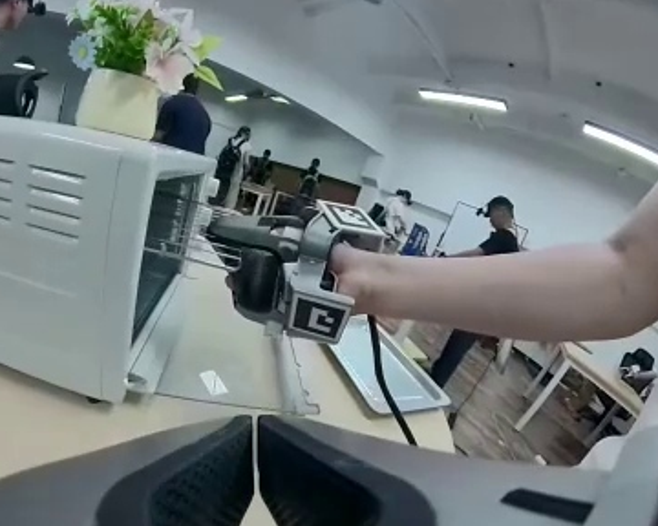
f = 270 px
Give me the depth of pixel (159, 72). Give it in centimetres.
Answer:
25
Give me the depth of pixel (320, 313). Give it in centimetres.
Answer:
25
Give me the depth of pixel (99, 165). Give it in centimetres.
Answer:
14
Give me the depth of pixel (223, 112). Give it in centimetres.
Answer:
440
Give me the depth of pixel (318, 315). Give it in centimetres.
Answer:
25
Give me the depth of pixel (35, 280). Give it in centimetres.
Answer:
14
